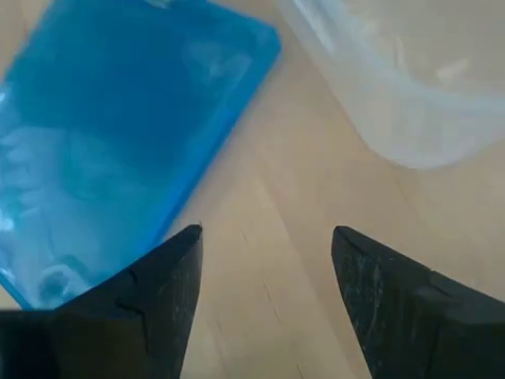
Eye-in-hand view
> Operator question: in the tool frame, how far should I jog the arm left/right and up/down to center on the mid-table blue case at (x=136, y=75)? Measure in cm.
6.2 cm to the left, 4.9 cm up
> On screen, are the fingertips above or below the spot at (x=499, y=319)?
Above
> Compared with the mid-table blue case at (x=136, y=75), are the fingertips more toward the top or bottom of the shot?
Bottom
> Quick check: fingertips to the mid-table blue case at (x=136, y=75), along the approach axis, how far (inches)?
Approximately 3.4 in
